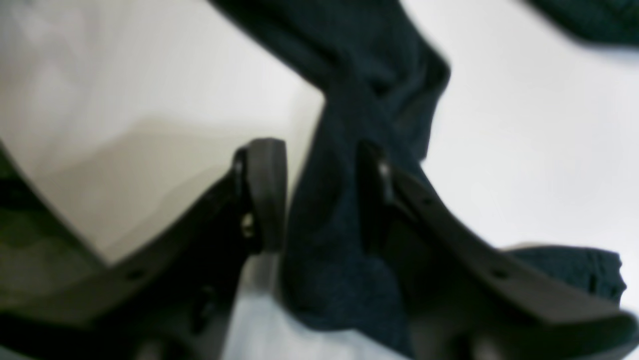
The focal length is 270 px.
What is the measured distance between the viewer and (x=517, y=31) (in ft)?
0.515

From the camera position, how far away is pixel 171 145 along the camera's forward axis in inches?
5.55

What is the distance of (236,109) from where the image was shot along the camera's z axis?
0.476ft

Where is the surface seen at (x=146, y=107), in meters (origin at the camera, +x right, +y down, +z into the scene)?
(-0.091, -0.038, 0.143)

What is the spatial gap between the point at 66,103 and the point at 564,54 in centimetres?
27.6

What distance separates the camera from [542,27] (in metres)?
0.158

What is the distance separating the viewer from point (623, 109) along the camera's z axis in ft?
0.502

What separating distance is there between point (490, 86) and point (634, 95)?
3.47 inches

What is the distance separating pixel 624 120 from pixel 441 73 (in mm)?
109

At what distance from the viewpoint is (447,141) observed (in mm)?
145

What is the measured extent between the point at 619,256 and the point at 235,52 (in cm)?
23.3

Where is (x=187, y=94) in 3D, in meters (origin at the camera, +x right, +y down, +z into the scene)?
(-0.070, -0.046, 0.145)

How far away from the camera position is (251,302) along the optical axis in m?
0.134

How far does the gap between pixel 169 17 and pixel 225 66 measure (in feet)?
0.139

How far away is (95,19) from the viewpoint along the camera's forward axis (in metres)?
0.147

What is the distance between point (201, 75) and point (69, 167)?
0.265ft

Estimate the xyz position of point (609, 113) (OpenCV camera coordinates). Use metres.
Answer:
(0.164, -0.038, 0.152)

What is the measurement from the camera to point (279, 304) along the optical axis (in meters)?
0.134
